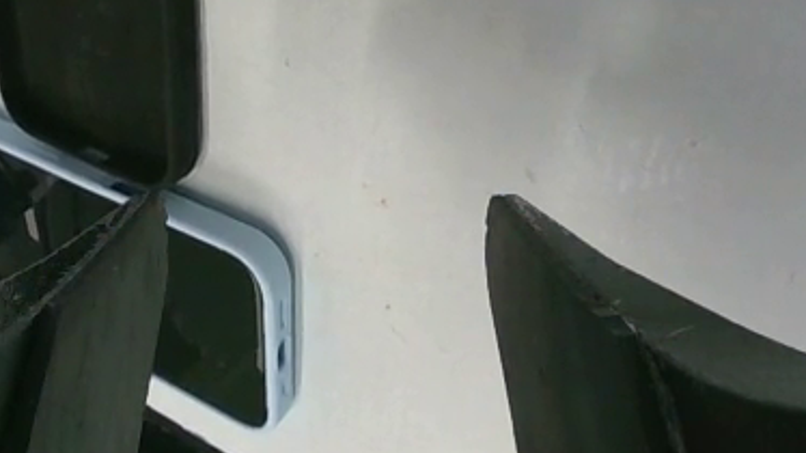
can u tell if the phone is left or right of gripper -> left
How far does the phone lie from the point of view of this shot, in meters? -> 0.285 meters
